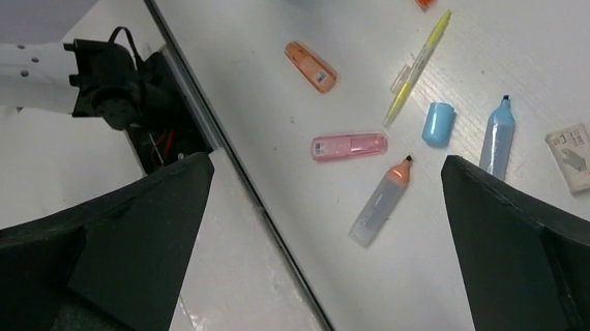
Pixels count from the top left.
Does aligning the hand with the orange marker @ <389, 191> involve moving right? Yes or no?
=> Yes
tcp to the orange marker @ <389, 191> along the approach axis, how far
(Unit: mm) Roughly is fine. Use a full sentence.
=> The remaining forward travel before the fingers are even with the orange marker @ <389, 191> is 125 mm.
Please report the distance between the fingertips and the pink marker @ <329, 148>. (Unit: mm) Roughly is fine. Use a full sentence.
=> The separation between the fingertips and the pink marker @ <329, 148> measures 299 mm.
